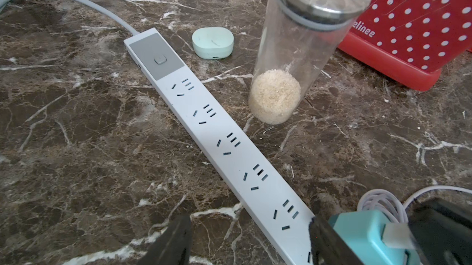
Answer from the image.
The depth of the power strip relative to the teal adapter, from the camera's perspective: farther.
If the mint case located at [212, 42] were picked up and set down at the teal adapter, it would have traveled across the image to the right.
To get the mint case located at [212, 42] to the position of the power strip located at [215, 141], move it in camera terms 0.7 inches right, 4.8 inches down and 2.6 inches back.
In this shot, the vertical image direction of the teal adapter with respect to the power strip is down.
